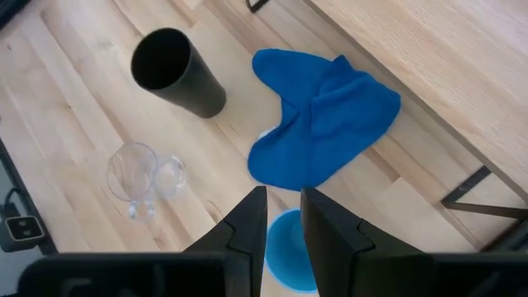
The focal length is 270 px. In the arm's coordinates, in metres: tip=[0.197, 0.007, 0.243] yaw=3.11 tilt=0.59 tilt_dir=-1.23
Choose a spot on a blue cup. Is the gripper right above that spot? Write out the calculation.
Blue cup: at (288, 252)
Where the gripper would land: (317, 200)
Error right in the picture ≈ -0.037 m
Error up in the picture ≈ -0.066 m
Picture right, in the arm's axes = (cos(yaw), sin(yaw)) = (cos(3.11), sin(3.11)) = (-1.000, 0.032)
Picture up, in the arm's axes = (-sin(yaw), cos(yaw)) = (-0.032, -1.000)
Move = error right × picture right + error up × picture up = -0.037 × (-1.000, 0.032) + (-0.066) × (-0.032, -1.000) = (0.039, 0.065) m
Target = tip + move = (0.197, 0.007) + (0.039, 0.065) = (0.236, 0.072) m
Length of the move = √(0.039² + 0.065²) = 0.076 m
Lined up (within 0.02 m)? 0.076 ≥ 0.02, so no
